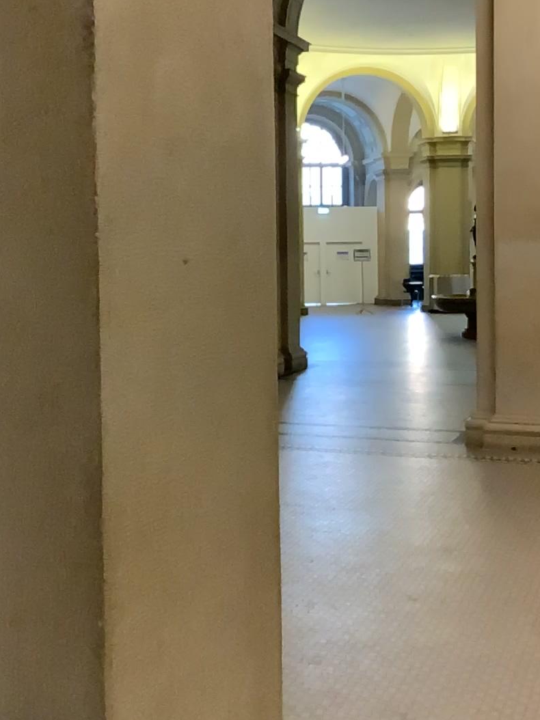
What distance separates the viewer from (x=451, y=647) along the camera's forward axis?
453 cm

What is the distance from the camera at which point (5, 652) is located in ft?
4.68

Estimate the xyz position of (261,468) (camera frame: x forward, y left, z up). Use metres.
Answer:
(1.92, 0.02, -0.19)

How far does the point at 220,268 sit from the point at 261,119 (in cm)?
30

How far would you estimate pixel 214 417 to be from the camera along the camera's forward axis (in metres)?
1.73

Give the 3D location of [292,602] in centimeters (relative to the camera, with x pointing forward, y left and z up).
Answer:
(506, -10, -110)

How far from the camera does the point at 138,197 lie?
1.46 meters

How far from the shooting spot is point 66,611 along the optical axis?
4.69 feet

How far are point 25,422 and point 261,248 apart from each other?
0.61m

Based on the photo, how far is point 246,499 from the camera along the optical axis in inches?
74.3

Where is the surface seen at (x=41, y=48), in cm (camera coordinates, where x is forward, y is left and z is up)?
(135, 29, 39)

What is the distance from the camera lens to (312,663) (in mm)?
4385

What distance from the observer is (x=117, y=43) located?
4.56 ft

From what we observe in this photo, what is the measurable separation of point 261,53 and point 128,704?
1.05 meters

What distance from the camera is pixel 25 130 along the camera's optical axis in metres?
1.35
